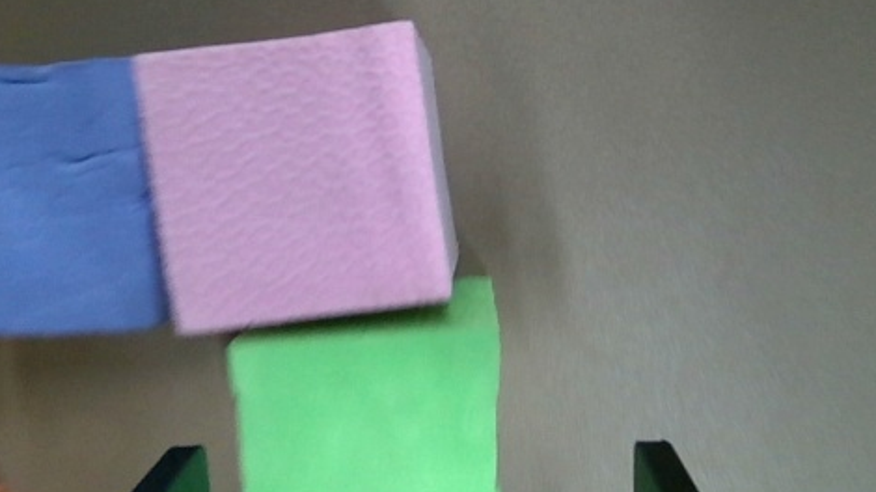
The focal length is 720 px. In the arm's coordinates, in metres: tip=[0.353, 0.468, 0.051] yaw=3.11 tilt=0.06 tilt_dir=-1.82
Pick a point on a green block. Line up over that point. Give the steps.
Green block: pixel (364, 410)
Spot straight below the gripper: (422, 451)
Offset right in the image ≈ -0.011 m
Offset up in the image ≈ 0.013 m
Image right, in the arm's axes = (cos(yaw), sin(yaw)) = (cos(3.11), sin(3.11)) = (-1.000, 0.032)
Image up, in the arm's axes = (-sin(yaw), cos(yaw)) = (-0.032, -1.000)
Move = offset right × image right + offset up × image up = -0.011 × (-1.000, 0.032) + 0.013 × (-0.032, -1.000) = (0.011, -0.013) m
Goal = tip + move = (0.353, 0.468) + (0.011, -0.013) = (0.364, 0.455) m
Distance to move = √(0.011² + (-0.013)²) = 0.017 m
Lined up before the move (within 0.02 m)? 0.017 < 0.02, so yes
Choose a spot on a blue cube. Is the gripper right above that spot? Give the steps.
Blue cube: pixel (12, 172)
Spot straight below the gripper: (422, 451)
Offset right in the image ≈ -0.088 m
Offset up in the image ≈ 0.065 m
Image right, in the arm's axes = (cos(yaw), sin(yaw)) = (cos(3.11), sin(3.11)) = (-1.000, 0.032)
Image up, in the arm's axes = (-sin(yaw), cos(yaw)) = (-0.032, -1.000)
Move = offset right × image right + offset up × image up = -0.088 × (-1.000, 0.032) + 0.065 × (-0.032, -1.000) = (0.086, -0.068) m
Goal = tip + move = (0.353, 0.468) + (0.086, -0.068) = (0.439, 0.400) m
Distance to move = √(0.086² + (-0.068)²) = 0.110 m
Lined up (within 0.02 m)? 0.110 ≥ 0.02, so no
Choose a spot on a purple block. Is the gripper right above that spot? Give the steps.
Purple block: pixel (293, 150)
Spot straight below the gripper: (422, 451)
Offset right in the image ≈ -0.026 m
Offset up in the image ≈ 0.069 m
Image right, in the arm's axes = (cos(yaw), sin(yaw)) = (cos(3.11), sin(3.11)) = (-1.000, 0.032)
Image up, in the arm's axes = (-sin(yaw), cos(yaw)) = (-0.032, -1.000)
Move = offset right × image right + offset up × image up = -0.026 × (-1.000, 0.032) + 0.069 × (-0.032, -1.000) = (0.024, -0.070) m
Goal = tip + move = (0.353, 0.468) + (0.024, -0.070) = (0.377, 0.398) m
Distance to move = √(0.024² + (-0.070)²) = 0.074 m
Lined up (within 0.02 m)? 0.074 ≥ 0.02, so no
